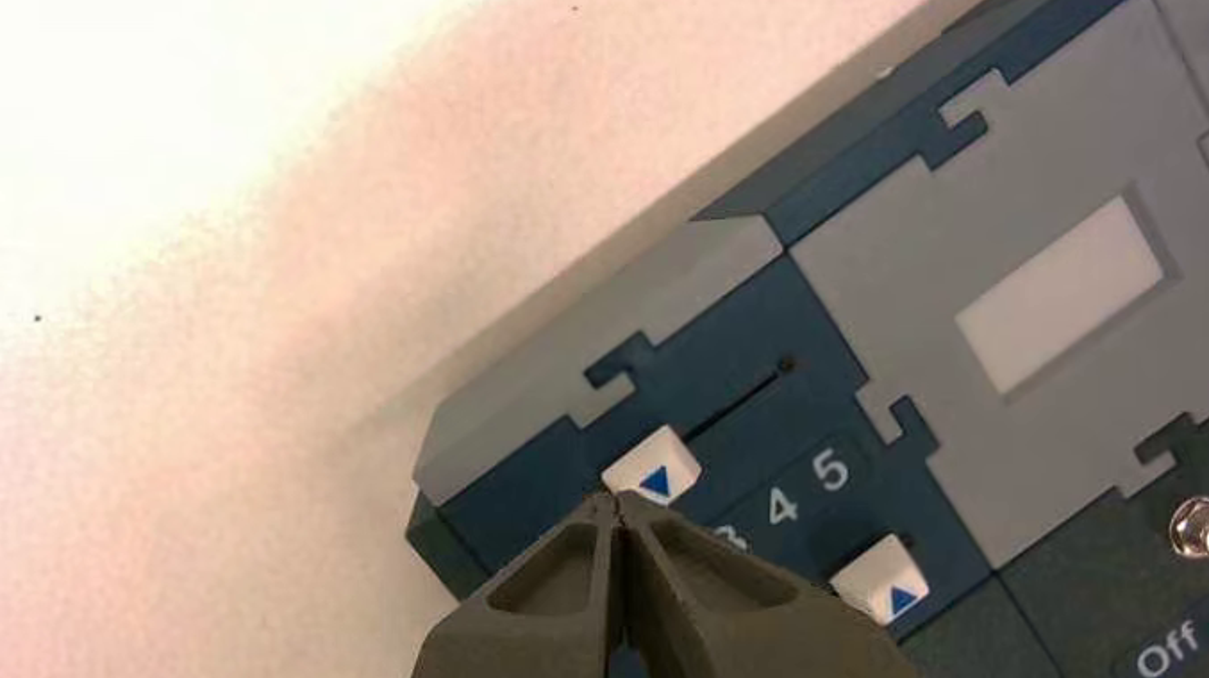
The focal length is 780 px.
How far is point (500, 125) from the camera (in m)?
0.25
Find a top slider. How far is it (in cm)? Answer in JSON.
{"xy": [663, 477], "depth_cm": 17.1}
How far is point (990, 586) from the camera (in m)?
0.19
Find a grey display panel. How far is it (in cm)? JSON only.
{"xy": [1063, 293], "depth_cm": 18.2}
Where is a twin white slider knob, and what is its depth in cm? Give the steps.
Location: (883, 589)
Endpoints: (860, 556), (902, 613)
Size in pixels = sqrt((902 - 860)^2 + (613 - 556)^2) = 71 px
Actual size: about 1.5 cm
Depth = focal length * actual size / size in pixels = 780 * 1.5 / 71 = 16.5 cm
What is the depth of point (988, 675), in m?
0.20
